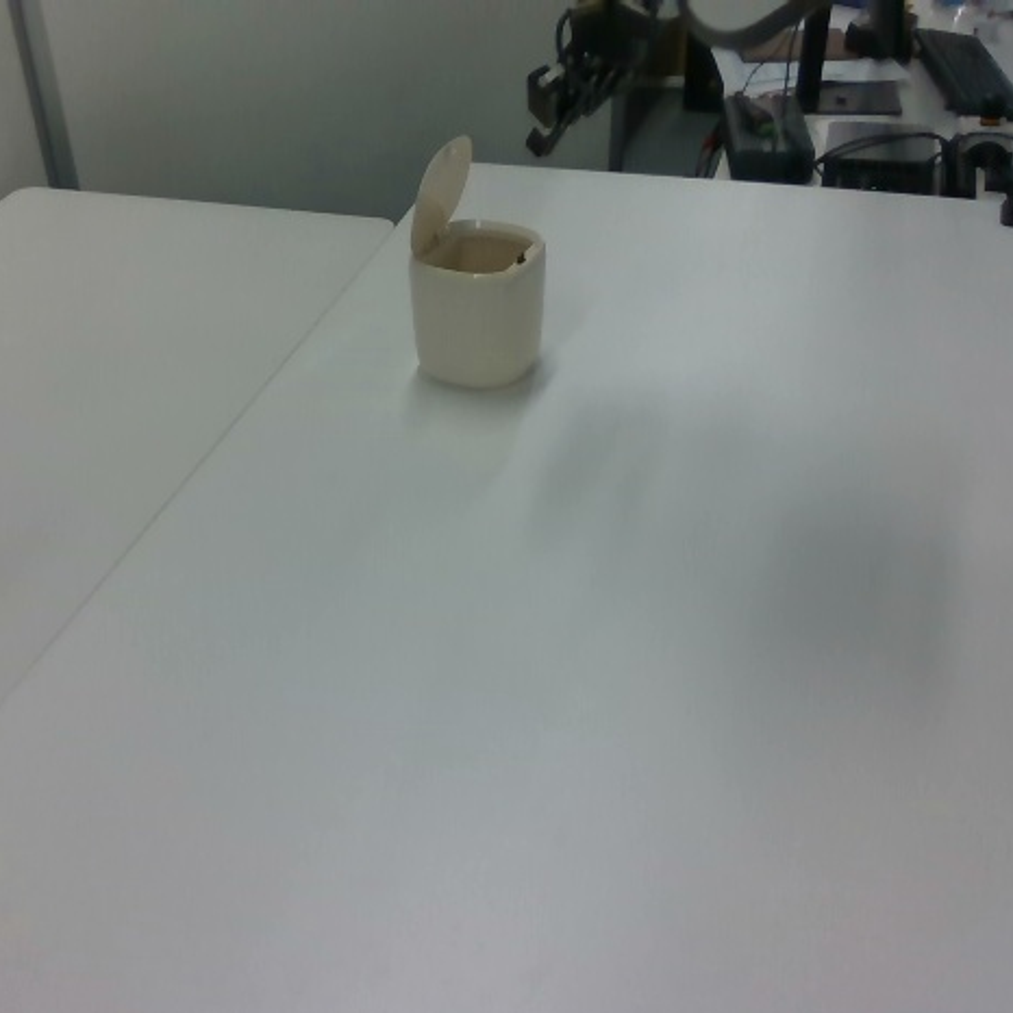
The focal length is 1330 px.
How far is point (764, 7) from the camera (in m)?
0.937
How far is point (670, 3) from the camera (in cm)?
107.8
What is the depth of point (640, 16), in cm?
111.3
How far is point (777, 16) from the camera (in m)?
0.941
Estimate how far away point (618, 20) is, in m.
1.099
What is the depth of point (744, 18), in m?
0.946
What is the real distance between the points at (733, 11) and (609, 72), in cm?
23.4
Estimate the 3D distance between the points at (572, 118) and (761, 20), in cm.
28.6
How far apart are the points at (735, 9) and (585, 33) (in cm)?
20.0
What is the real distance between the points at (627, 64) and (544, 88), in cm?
7.2
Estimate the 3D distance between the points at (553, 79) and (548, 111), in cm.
3.3
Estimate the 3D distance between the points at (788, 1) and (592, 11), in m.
0.218
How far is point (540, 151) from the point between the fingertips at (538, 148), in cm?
1.5
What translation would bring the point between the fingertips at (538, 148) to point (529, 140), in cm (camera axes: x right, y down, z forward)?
-1.0, -0.3, -1.8
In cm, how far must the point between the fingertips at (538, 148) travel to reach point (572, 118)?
4.8
